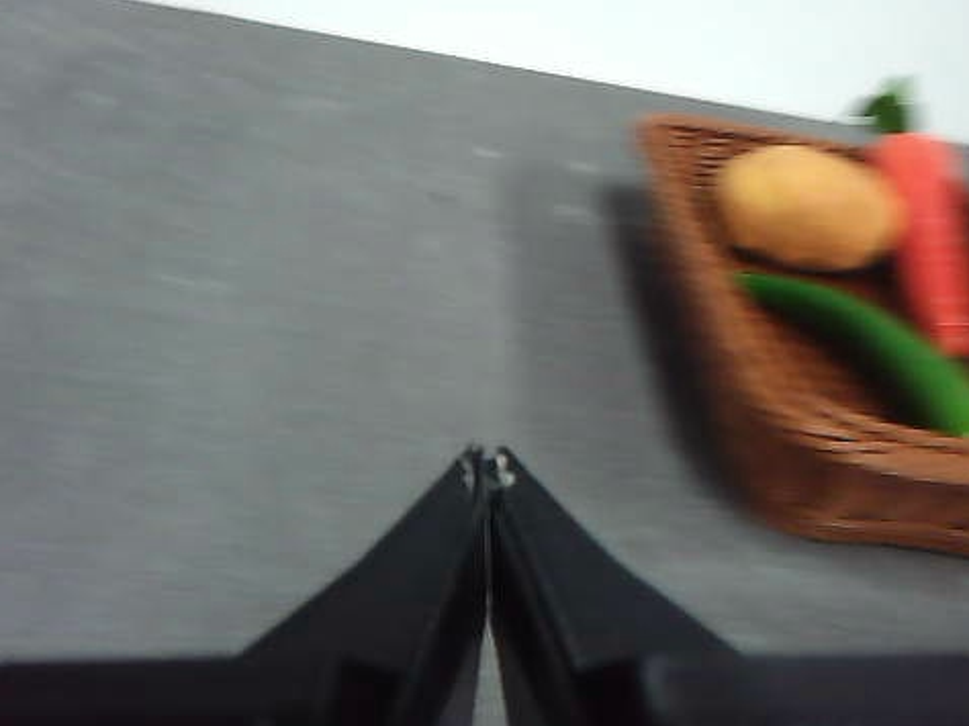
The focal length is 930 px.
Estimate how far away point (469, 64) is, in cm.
72.8
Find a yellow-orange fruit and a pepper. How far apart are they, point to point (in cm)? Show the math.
Yellow-orange fruit: at (810, 205), depth: about 46.1 cm
Pepper: at (882, 354), depth: about 38.6 cm
Gap in the image plane: about 6.9 cm
Depth gap = 46.1 - 38.6 = 7.5 cm
Distance = sqrt(gap in the image plane^2 + depth gap^2) = sqrt(6.9^2 + 7.5^2) = 10.2 cm
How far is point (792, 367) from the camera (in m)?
0.408
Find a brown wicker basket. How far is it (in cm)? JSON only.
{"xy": [779, 393], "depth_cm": 28.9}
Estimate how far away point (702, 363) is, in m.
0.391
